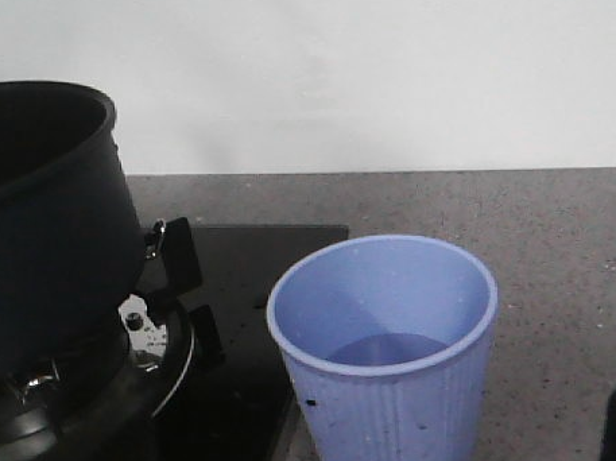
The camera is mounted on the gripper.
Prompt: What is the forward (approach-axis) distance from the jaw tips to the pale blue cup? Tell me briefly.
Response: Looks like 80mm.

Prompt: How much farther forward along the approach axis is the pot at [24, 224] than the fingertips? Tell me briefly.
Response: 146mm from the fingertips.

Prompt: Please say if the pot is on the left or right of the tool. Answer in a sentence.
Response: That's left.

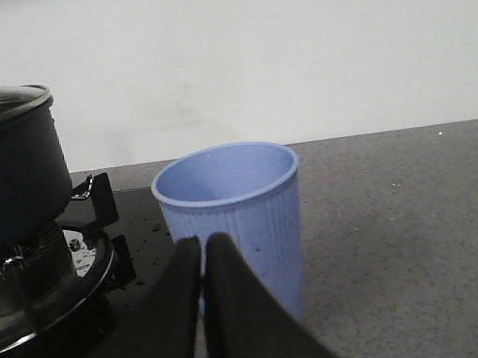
Prompt: What is the forward (approach-axis) distance from the jaw tips to the pale blue ribbed cup? Tell me briefly.
Response: Looks like 95mm.

Prompt: Please say if the pale blue ribbed cup is on the left or right of the tool. Answer in a sentence.
Response: That's right.

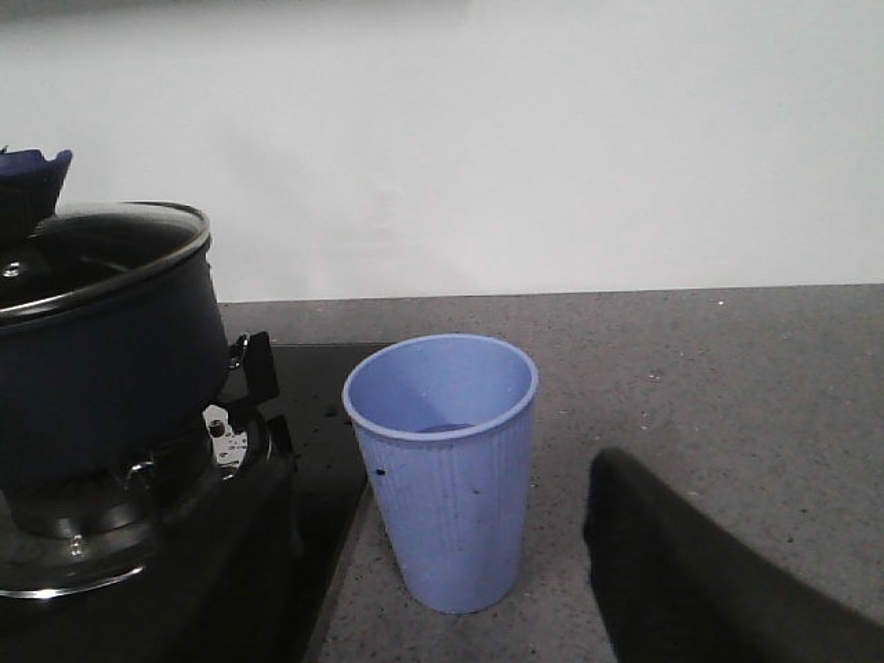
Prompt: What is the forward (approach-axis) distance from the jaw tips to the ribbed pale blue cup? Tell me briefly.
Response: Looks like 122mm.

